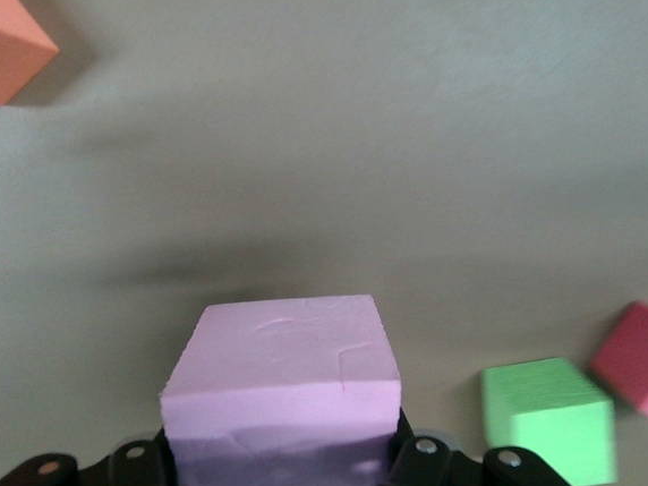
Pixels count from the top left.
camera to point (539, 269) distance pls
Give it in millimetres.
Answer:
Approximately 317 millimetres.
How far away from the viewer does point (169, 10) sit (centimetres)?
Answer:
Approximately 29.4 centimetres.
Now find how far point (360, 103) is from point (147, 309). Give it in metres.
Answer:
Approximately 0.220 metres.
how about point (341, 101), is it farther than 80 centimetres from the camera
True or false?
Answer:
False.
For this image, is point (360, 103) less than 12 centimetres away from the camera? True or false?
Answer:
False.
